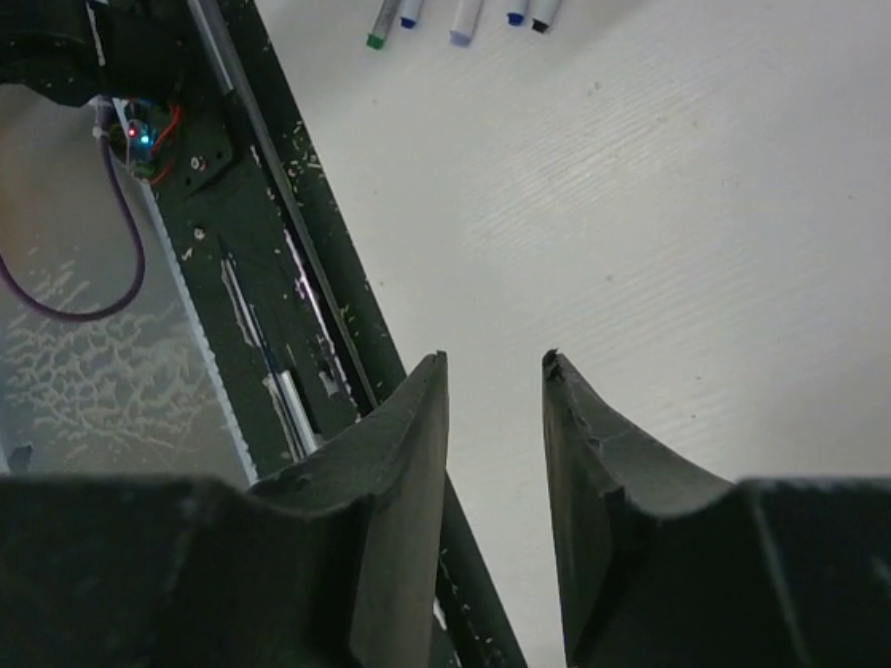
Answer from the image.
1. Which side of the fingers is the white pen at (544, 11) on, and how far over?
0.025 m to the right
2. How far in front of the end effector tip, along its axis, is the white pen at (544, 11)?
0.253 m
